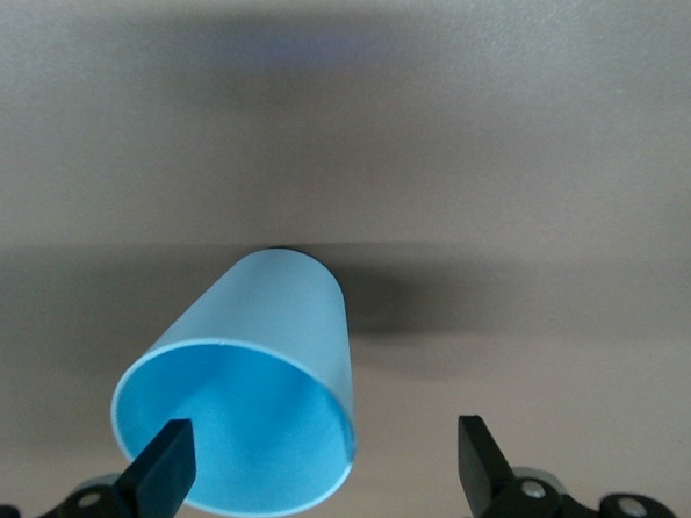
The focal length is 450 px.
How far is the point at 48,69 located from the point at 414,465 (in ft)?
0.864

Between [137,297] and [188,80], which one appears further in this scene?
[137,297]

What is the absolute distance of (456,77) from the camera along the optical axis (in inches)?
6.60

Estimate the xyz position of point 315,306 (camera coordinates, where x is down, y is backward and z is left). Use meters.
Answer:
(0.017, -0.165, 0.011)

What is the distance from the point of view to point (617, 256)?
0.637 feet

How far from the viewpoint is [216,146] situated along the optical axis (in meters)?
0.186

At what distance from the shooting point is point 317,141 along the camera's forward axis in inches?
7.17

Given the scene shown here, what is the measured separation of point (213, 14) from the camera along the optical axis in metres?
0.164

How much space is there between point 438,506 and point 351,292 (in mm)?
161

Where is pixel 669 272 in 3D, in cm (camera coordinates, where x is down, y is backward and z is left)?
(0.6, -19.5, -14.5)

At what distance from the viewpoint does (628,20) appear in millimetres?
154

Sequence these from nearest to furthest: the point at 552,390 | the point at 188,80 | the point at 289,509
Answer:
the point at 289,509 < the point at 188,80 < the point at 552,390

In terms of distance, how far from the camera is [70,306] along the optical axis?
0.228 meters

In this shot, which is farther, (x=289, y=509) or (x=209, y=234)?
(x=209, y=234)

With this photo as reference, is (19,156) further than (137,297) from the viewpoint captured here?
No

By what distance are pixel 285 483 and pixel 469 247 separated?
0.395ft

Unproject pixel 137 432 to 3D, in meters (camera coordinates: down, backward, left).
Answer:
(0.058, -0.151, 0.069)

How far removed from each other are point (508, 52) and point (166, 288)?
181 mm

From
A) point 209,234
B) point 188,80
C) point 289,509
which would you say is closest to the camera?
point 289,509

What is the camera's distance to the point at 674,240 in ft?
0.619

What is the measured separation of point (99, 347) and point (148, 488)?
0.472 feet

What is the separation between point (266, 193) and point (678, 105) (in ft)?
0.542

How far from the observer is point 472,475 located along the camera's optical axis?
0.424ft
